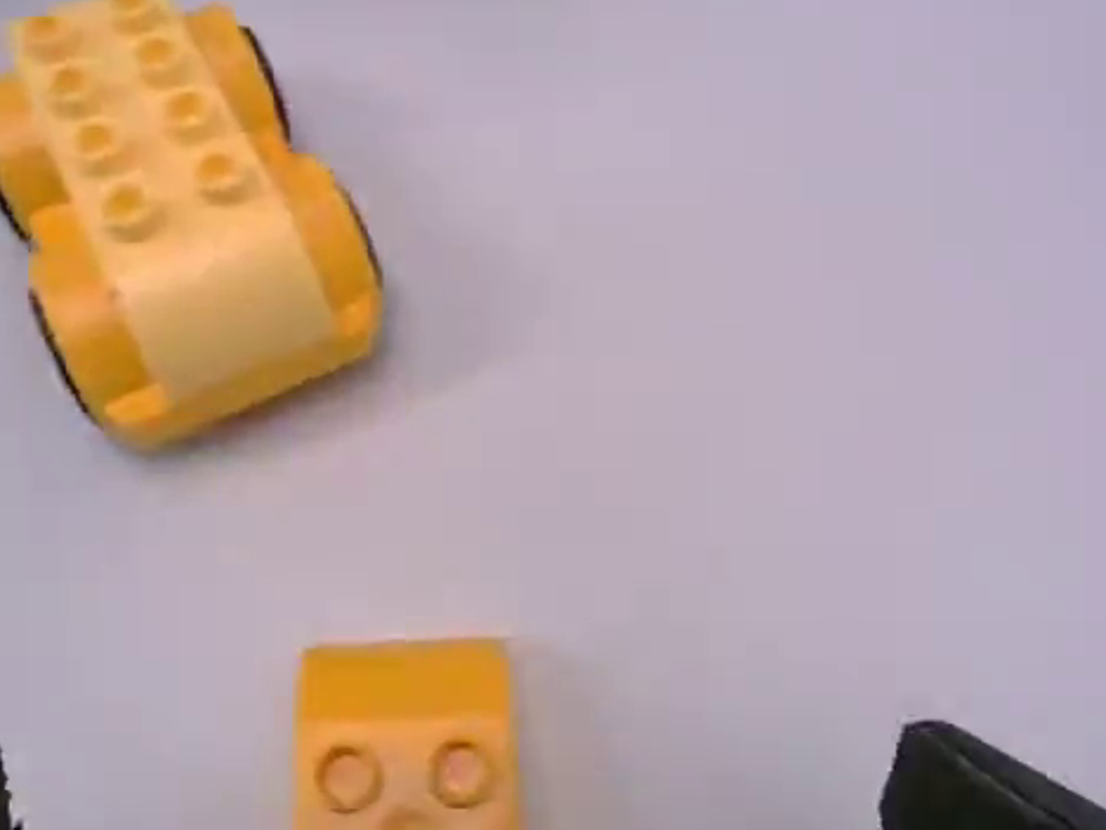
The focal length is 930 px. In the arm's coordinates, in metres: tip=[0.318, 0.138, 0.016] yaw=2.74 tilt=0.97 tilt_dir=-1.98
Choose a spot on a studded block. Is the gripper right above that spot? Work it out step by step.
Studded block: pixel (409, 821)
Going straight down, the gripper lands at: (450, 823)
Offset right in the picture ≈ -0.005 m
Offset up in the picture ≈ 0.000 m
Picture right, in the arm's axes = (cos(yaw), sin(yaw)) = (cos(2.74), sin(2.74)) = (-0.920, 0.391)
Picture up, in the arm's axes = (-sin(yaw), cos(yaw)) = (-0.391, -0.920)
Move = offset right * picture right + offset up * picture up = -0.005 * (-0.920, 0.391) + 0.000 * (-0.391, -0.920) = (0.005, -0.002) m
Target = tip + move = (0.318, 0.138) + (0.005, -0.002) = (0.323, 0.136) m
Length of the move = sqrt(0.005^2 + (-0.002)^2) = 0.005 m
Lined up (within 0.02 m)? 0.005 < 0.02, so yes
